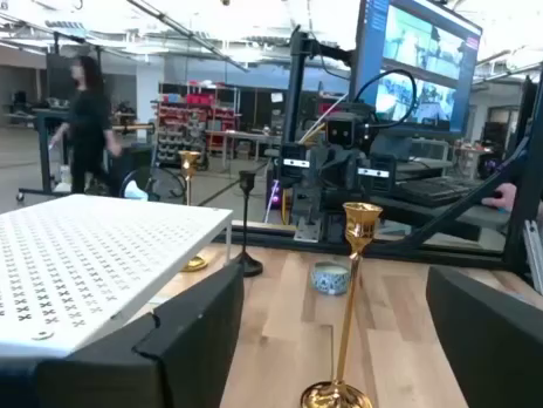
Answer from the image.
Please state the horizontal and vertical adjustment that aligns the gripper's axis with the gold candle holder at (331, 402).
right: 1.5 centimeters, down: 22.9 centimeters
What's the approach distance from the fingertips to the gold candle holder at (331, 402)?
17.5 centimeters
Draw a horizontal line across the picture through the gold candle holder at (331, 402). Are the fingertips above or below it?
above
